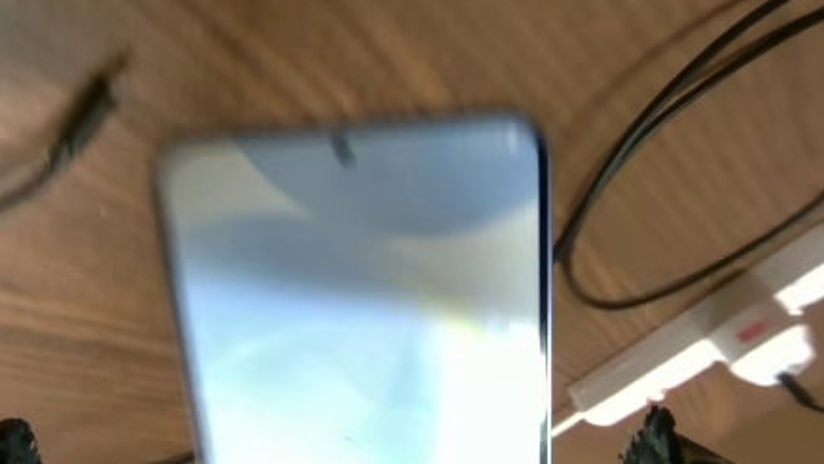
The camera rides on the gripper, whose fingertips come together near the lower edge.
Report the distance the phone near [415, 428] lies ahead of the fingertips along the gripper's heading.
33 mm

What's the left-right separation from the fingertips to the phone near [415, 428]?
17 mm to the right

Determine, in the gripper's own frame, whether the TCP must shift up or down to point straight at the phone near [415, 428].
down

